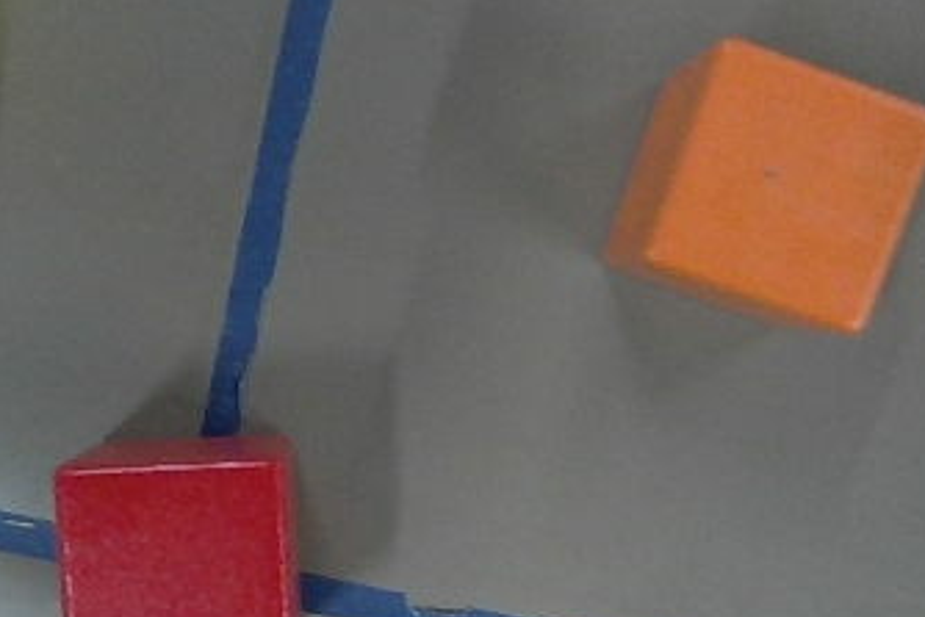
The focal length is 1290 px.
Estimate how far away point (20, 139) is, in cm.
31.1
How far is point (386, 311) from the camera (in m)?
0.316
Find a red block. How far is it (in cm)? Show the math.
Position in the image: (181, 571)
Endpoints: (61, 568), (294, 557)
Size in the image = √((294 − 61)² + (568 − 557)²) = 233 px
True size ≈ 4.9 cm
Depth = focal length × true size / size in the image = 1290 × 4.9 / 233 = 27.1 cm
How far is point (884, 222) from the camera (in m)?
0.265
